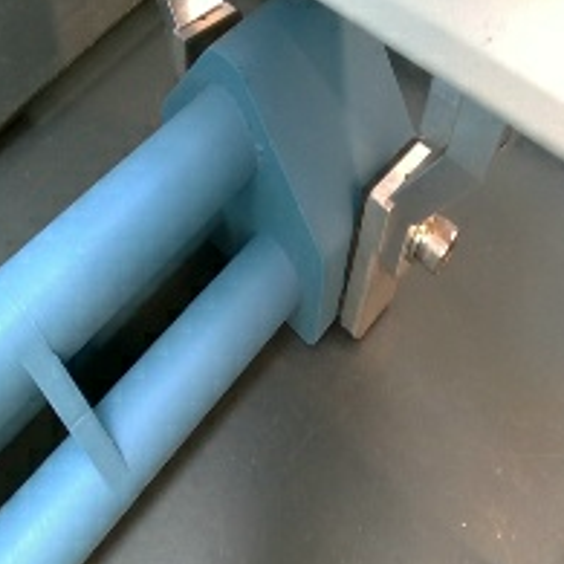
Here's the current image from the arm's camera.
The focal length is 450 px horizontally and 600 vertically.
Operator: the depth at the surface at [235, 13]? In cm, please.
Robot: It's about 15.5 cm away.
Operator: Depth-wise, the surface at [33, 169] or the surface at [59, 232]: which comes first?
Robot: That would be the surface at [59, 232].
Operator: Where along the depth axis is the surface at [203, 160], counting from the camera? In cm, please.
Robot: Approximately 11.1 cm.
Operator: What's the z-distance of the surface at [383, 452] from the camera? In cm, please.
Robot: It's roughly 12.2 cm from the lens.
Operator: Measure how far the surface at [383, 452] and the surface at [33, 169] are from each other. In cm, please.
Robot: Around 14.2 cm.
